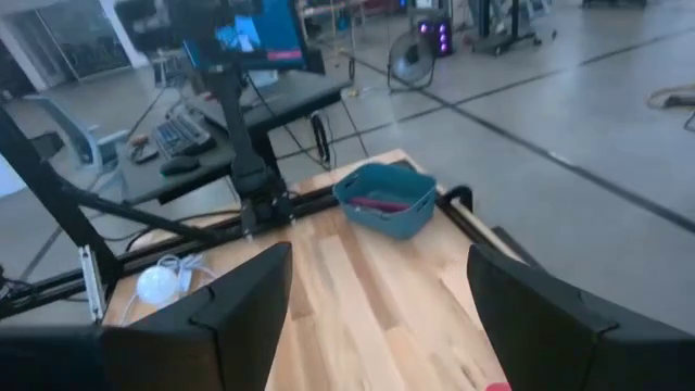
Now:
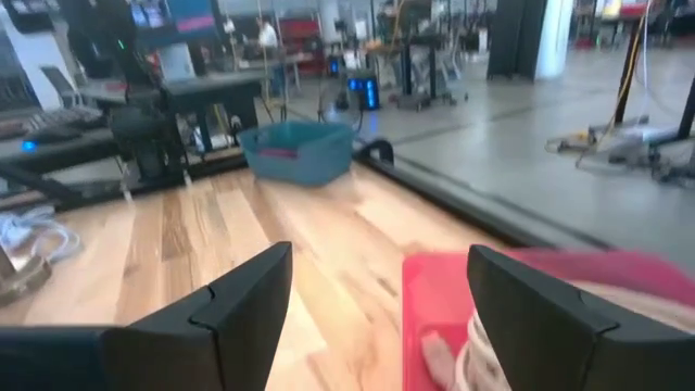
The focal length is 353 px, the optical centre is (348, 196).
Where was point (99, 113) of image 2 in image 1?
[208, 135]
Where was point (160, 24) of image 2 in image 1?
[250, 49]
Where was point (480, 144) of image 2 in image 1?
[567, 98]
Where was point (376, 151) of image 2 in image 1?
[456, 198]
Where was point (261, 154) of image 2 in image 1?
[354, 207]
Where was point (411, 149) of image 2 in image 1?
[485, 105]
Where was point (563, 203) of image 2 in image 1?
[661, 175]
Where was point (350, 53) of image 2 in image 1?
out of view
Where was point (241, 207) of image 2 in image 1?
[343, 263]
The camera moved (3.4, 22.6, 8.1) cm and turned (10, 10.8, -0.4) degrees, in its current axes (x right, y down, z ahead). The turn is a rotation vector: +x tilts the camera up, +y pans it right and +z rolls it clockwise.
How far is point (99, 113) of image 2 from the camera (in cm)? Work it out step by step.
Same point in image 1: (208, 135)
Lens distortion: small
With the camera's turn undone = (208, 135) rotated by (-10, -10.8, 0.4) degrees = (127, 193)
Shift in y = 193 - 113 = 80 px
Pixels from centre = 193 - 196 = -3 px
Depth = (focal length * move down - pixels from centre * move ahead) / shift = (353 * 22.6 - (-3) * 8.1) / 80 = (7977.8 - (-24.3)) / 80 = 8002.1 / 80 = 100.0 cm
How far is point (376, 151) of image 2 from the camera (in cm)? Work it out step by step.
Same point in image 1: (456, 198)
Lens distortion: small
With the camera's turn undone = (456, 198) rotated by (-10, -10.8, 0.4) degrees = (387, 260)
Shift in y = 260 - 151 = 109 px
Pixels from centre = 260 - 196 = 64 px
Depth = (focal length * move down - pixels from centre * move ahead) / shift = (353 * 22.6 - 64 * 8.1) / 109 = (7977.8 - 518.4) / 109 = 7459.4 / 109 = 68.4 cm
